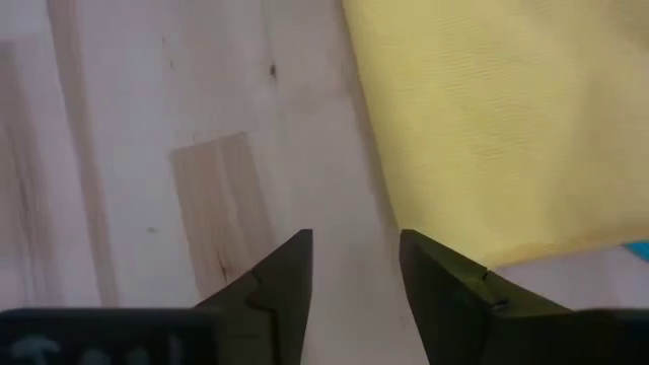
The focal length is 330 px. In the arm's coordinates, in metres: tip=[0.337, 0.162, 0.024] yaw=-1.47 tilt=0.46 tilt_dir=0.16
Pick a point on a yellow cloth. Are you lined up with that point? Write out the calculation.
Yellow cloth: at (505, 80)
Spot straight below the gripper: (352, 234)
Gap right in the image ≈ 0.071 m
Gap up in the image ≈ 0.070 m
Image right, in the arm's axes = (cos(yaw), sin(yaw)) = (cos(-1.47), sin(-1.47)) = (0.101, -0.995)
Image up, in the arm's axes = (-sin(yaw), cos(yaw)) = (0.995, 0.101)
Move = gap right · image right + gap up · image up = 0.071 · (0.101, -0.995) + 0.070 · (0.995, 0.101) = (0.077, -0.064) m
Goal = tip + move = (0.337, 0.162) + (0.077, -0.064) = (0.414, 0.098) m
Distance to move = √(0.077² + (-0.064)²) = 0.100 m
Lined up (within 0.02 m)? 0.100 ≥ 0.02, so no
